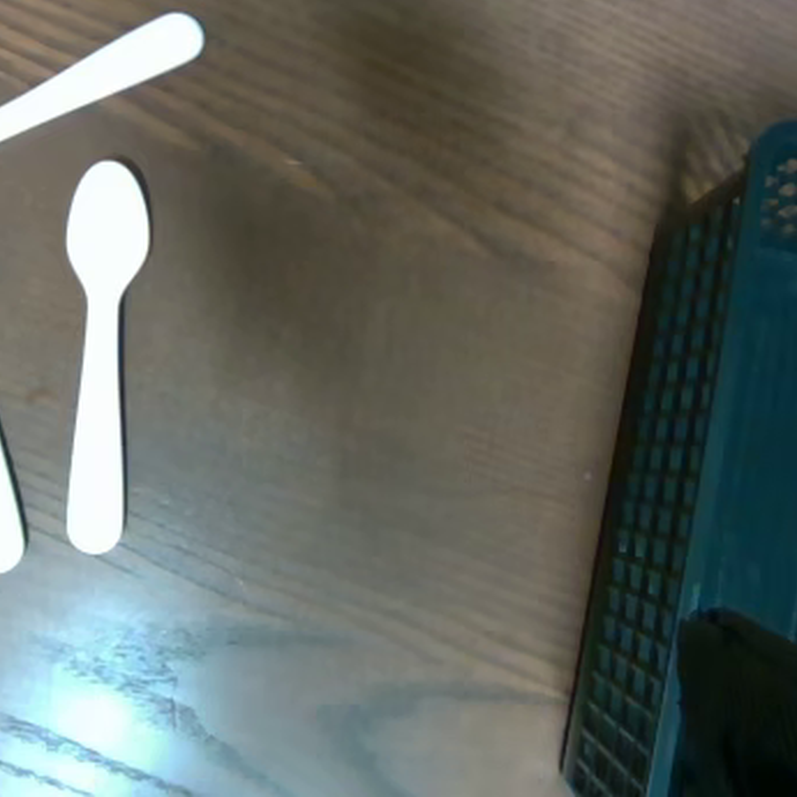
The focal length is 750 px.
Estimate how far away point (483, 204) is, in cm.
34.4
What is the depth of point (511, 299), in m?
0.342
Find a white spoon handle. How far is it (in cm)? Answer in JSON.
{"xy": [98, 463], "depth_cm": 31.5}
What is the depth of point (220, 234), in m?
0.329
